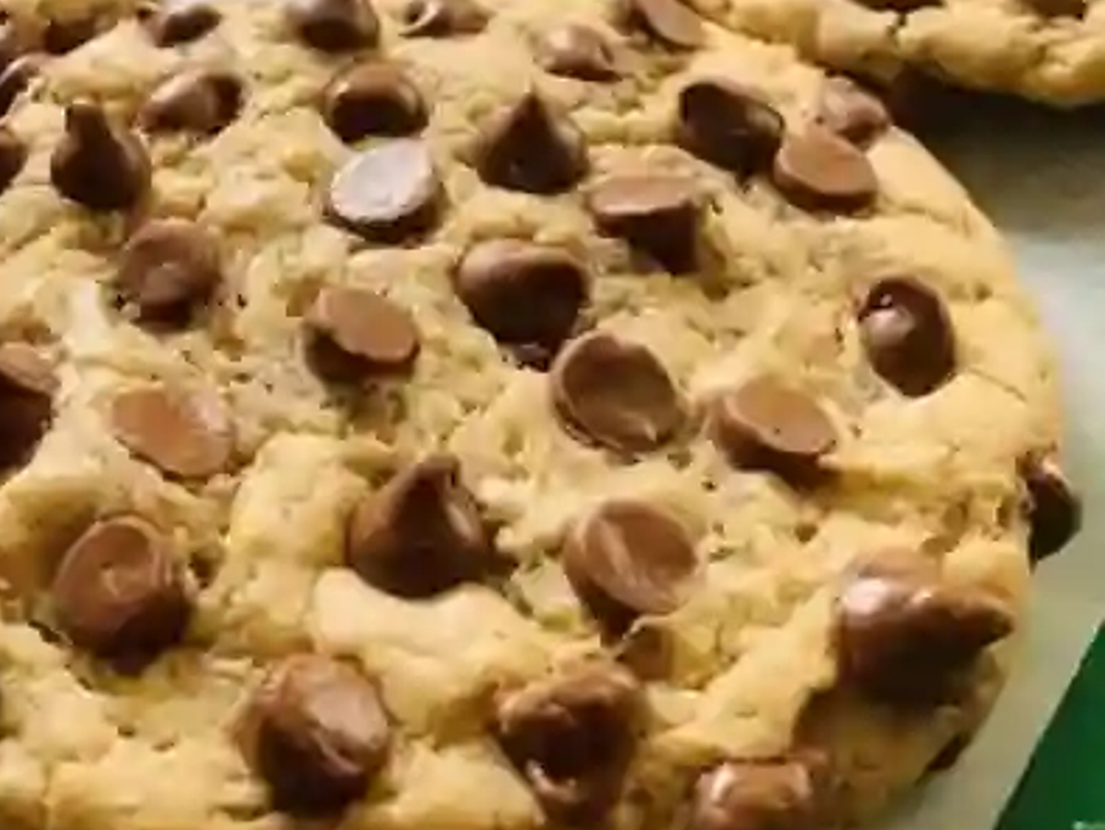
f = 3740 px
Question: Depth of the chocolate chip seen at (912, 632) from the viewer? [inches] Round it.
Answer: 10

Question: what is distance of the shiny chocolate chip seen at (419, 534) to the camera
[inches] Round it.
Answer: 11

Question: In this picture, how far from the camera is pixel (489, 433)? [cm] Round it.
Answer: 28

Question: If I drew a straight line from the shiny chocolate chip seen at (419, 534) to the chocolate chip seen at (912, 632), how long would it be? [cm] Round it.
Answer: 4

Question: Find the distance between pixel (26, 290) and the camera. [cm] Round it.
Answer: 29

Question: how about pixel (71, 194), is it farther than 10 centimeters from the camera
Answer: Yes

